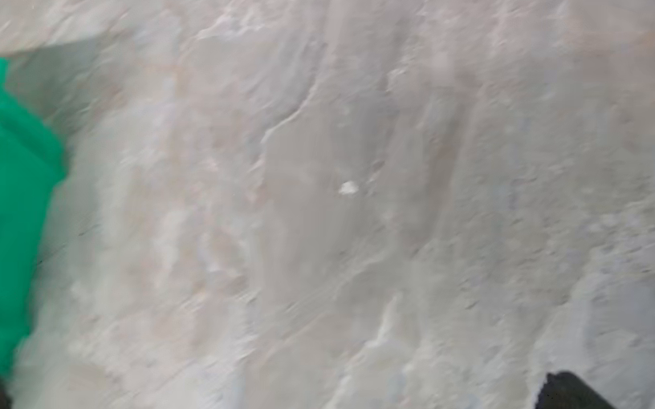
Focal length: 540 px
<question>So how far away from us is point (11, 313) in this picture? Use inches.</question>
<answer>About 11.4 inches.</answer>
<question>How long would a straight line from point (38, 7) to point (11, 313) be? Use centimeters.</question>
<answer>About 25.1 centimeters.</answer>
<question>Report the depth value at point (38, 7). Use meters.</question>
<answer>About 0.412 meters.</answer>
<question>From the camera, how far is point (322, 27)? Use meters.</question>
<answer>About 0.348 meters.</answer>
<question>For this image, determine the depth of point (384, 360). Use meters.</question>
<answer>About 0.270 meters.</answer>
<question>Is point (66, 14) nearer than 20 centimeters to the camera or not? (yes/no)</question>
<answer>No.</answer>
